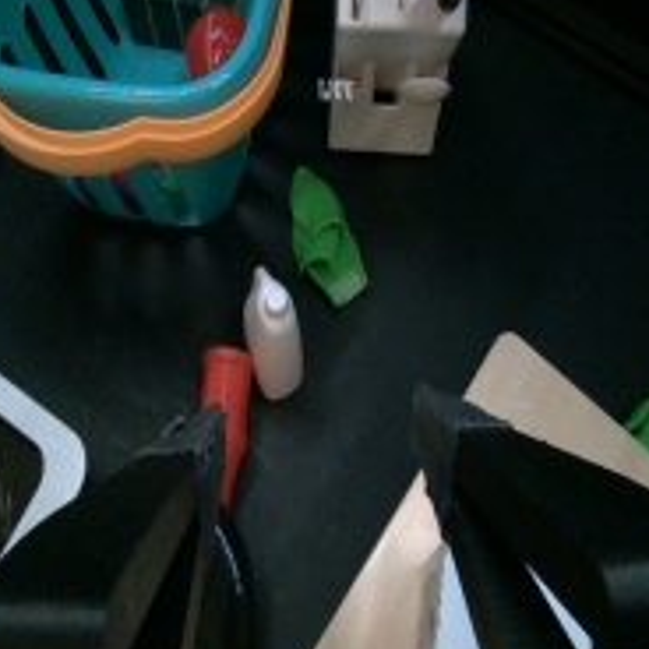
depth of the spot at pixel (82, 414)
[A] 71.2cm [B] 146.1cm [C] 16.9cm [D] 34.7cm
[D]
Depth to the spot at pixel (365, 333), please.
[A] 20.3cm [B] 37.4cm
[B]
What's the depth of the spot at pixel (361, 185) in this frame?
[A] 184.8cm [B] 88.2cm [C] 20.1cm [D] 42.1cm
[D]
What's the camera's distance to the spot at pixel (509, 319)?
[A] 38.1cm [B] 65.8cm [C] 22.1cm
[A]
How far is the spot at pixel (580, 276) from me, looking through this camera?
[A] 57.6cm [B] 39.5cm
[B]
